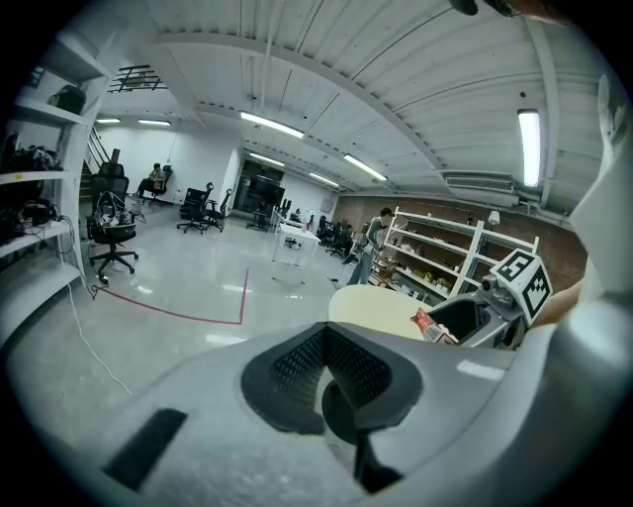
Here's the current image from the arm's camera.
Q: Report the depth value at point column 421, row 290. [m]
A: about 3.10 m
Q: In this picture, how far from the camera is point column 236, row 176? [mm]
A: about 5104 mm
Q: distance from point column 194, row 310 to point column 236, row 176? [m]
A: about 5.90 m
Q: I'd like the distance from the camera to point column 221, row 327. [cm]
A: about 107 cm
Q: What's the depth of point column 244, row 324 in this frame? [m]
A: about 1.22 m
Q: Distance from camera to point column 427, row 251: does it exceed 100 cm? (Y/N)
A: Y
